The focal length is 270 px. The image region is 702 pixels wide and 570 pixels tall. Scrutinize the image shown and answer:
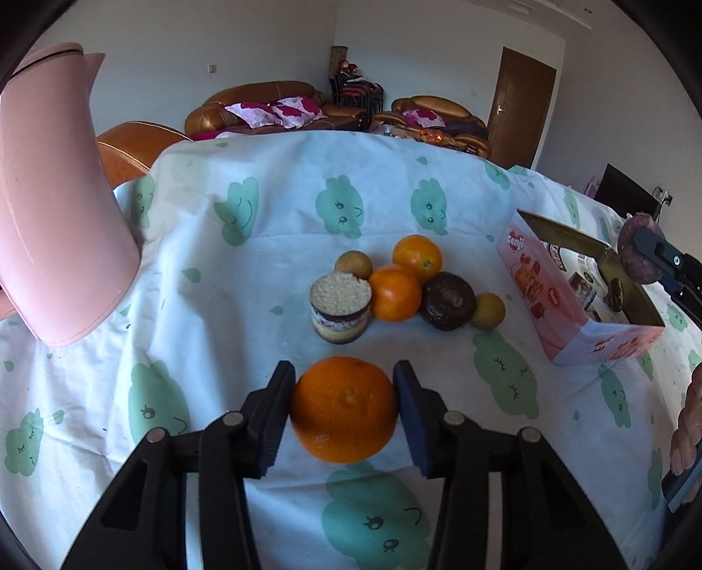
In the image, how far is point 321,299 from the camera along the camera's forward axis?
0.140 meters

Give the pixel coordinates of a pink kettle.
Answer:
[53, 219]

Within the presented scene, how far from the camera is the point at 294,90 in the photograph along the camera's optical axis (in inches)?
95.46

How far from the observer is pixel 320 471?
103 millimetres

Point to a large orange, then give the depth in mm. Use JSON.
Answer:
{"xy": [344, 412], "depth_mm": 90}

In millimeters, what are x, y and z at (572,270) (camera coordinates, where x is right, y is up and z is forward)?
(278, 36, 236)

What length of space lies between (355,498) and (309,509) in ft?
0.069

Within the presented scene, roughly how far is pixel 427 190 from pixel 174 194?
24.4 cm

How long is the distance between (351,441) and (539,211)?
37.0 cm

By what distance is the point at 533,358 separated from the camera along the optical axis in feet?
0.504

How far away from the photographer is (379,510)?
9.0 cm

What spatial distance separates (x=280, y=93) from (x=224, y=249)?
3.109 metres

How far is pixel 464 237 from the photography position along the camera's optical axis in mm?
246

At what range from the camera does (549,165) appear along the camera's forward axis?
2644mm

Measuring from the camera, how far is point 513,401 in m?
0.130

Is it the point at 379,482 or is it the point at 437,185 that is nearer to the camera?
the point at 379,482

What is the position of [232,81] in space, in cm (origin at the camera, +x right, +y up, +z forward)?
(-112.5, 221.7, 187.0)

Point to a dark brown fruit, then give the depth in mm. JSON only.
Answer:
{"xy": [448, 301], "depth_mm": 157}

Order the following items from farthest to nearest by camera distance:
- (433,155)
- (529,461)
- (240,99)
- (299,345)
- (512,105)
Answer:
(512,105), (240,99), (433,155), (299,345), (529,461)

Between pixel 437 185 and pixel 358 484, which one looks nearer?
pixel 358 484
